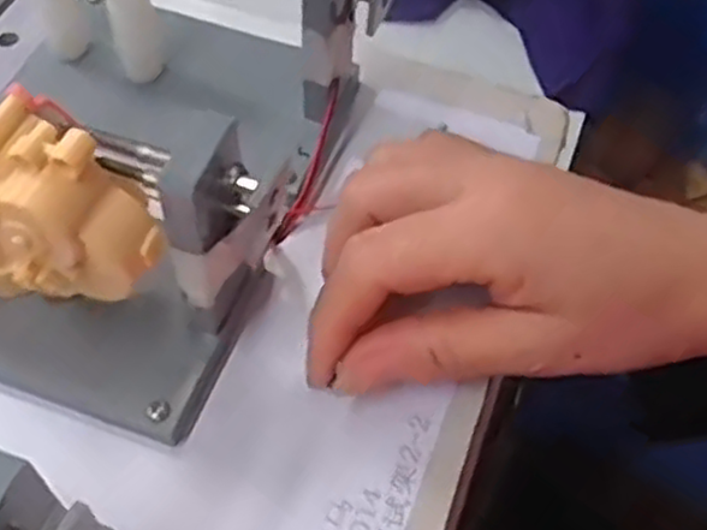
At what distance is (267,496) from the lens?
25.4cm

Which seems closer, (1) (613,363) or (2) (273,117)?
(1) (613,363)

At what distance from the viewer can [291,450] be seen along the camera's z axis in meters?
0.263

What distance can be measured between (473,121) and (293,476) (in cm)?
16.1

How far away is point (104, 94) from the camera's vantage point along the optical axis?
0.329 m

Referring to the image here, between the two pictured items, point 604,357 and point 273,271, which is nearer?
point 604,357

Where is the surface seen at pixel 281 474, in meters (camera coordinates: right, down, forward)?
(-0.021, 0.063, 0.258)

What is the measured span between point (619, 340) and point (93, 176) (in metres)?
0.157

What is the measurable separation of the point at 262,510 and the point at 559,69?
0.970 feet

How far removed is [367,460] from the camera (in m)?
0.262

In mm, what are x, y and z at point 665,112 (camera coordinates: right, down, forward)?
(381, -186, 1040)

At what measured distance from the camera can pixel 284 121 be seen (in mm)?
324

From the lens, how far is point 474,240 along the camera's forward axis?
24.2 centimetres

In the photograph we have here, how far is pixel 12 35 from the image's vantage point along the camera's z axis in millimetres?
353

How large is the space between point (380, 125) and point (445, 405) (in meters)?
0.126

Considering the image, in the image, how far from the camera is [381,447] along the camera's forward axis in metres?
0.264

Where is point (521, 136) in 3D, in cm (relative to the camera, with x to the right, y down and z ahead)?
(6.7, -5.1, 33.8)

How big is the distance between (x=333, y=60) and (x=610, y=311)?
0.129m

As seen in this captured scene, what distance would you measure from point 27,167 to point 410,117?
17.0 cm

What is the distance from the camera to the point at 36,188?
0.215 meters
